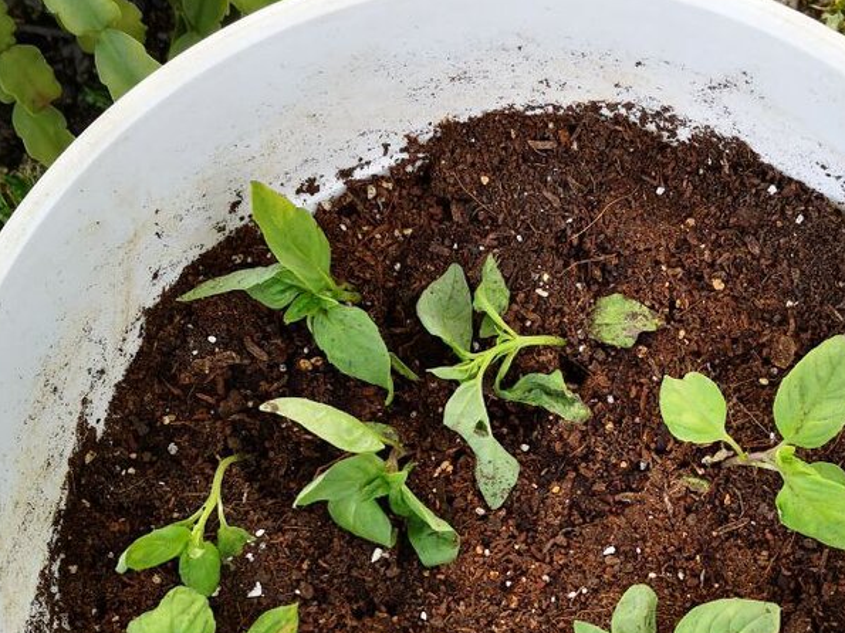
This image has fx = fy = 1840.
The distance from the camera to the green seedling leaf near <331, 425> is 57.9 cm.
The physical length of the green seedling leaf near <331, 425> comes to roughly 4.2 cm.
